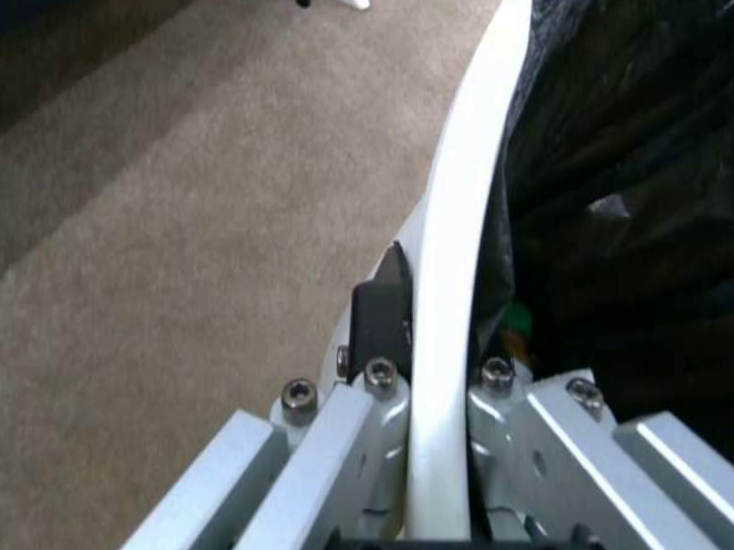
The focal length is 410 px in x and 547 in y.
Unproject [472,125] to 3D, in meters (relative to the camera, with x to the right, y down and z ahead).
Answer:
(0.023, -0.025, 0.090)

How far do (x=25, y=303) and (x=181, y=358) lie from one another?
0.15 meters

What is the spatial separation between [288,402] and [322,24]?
713 millimetres

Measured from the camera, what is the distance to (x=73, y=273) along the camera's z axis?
43.1 centimetres

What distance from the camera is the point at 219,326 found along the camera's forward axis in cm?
45.1

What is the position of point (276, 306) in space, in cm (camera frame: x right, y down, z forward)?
(-10.6, 2.7, 47.8)

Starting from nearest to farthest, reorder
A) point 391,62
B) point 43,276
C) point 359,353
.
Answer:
point 359,353 → point 43,276 → point 391,62

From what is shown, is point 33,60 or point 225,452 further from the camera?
point 33,60

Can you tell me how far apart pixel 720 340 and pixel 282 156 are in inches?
19.49

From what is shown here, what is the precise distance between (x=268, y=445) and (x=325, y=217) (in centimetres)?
48.3

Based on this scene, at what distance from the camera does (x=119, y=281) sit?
440 millimetres

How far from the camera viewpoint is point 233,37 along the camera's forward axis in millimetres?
633

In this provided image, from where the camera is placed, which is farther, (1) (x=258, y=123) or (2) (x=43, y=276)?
(1) (x=258, y=123)

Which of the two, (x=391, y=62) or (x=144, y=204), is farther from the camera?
(x=391, y=62)

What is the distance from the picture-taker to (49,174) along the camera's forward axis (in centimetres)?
46.6

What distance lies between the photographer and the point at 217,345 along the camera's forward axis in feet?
1.45

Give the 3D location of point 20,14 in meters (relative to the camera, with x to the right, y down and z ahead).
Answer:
(-0.267, -0.151, 0.317)

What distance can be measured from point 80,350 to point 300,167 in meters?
0.30

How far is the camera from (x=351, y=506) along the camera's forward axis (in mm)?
72

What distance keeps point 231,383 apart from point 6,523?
0.628 feet

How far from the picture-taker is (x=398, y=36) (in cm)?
75.1

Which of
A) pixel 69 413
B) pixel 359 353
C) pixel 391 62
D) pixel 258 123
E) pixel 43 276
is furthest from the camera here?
pixel 391 62

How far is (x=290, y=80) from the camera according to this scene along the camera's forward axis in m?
0.63
